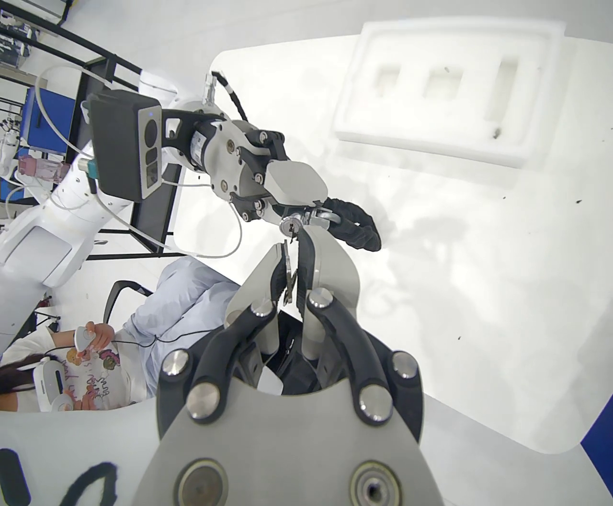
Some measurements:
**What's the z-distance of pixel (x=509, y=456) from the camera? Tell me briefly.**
Approximately 0.754 m.

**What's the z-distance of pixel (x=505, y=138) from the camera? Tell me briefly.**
Approximately 0.301 m.

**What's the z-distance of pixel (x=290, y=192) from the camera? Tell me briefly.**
Approximately 0.170 m.

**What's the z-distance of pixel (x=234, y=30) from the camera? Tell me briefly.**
Approximately 1.448 m.

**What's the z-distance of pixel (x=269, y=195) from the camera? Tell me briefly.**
Approximately 0.208 m.

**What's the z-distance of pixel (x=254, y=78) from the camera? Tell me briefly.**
Approximately 0.571 m.

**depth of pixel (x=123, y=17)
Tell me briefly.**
That's 2.360 m.

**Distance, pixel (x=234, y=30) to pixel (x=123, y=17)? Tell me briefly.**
~2.213 m

